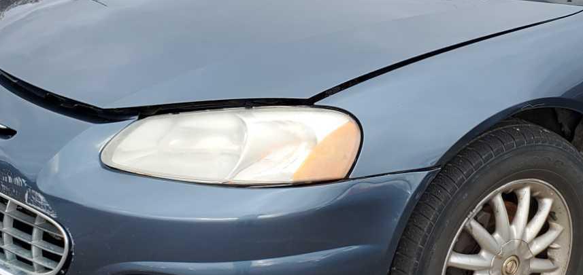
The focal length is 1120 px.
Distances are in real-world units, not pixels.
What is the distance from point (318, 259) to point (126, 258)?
0.43m

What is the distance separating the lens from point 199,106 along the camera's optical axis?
8.72 feet

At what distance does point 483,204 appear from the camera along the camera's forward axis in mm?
2803

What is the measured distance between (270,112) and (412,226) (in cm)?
44

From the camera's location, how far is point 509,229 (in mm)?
2874

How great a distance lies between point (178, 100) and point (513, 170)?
85 centimetres

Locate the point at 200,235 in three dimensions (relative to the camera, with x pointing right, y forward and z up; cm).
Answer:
(-20, 253, -22)

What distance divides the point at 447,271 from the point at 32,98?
1.12 metres

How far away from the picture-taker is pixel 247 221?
2.52m

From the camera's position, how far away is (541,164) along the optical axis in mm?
2834

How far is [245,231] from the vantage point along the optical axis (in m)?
2.52

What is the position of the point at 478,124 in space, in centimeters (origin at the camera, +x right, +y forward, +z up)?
(46, 271, 3)

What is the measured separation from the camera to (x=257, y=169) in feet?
8.42

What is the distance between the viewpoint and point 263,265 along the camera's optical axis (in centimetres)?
256

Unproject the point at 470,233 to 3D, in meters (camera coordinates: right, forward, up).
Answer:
(0.46, 2.84, -0.25)

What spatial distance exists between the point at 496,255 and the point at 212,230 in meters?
0.79

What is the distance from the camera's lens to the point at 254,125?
2605 millimetres

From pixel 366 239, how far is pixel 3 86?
1.03 m
